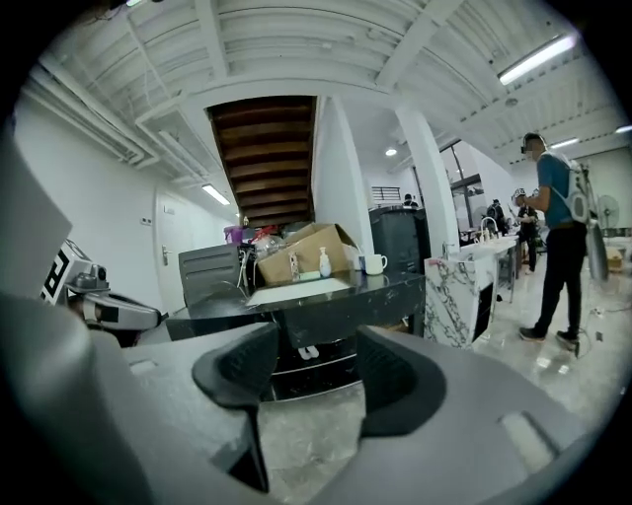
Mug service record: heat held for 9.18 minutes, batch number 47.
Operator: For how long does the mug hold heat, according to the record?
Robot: 9.18 minutes
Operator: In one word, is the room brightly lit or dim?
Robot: Bright
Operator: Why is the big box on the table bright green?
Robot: It isn't green; it's brown.
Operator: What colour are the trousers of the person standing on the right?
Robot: Black
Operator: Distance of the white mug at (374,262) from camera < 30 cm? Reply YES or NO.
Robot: NO
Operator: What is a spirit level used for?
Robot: It is used to check whether a surface is perfectly horizontal or vertical.
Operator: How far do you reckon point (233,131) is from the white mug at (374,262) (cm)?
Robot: 211.1
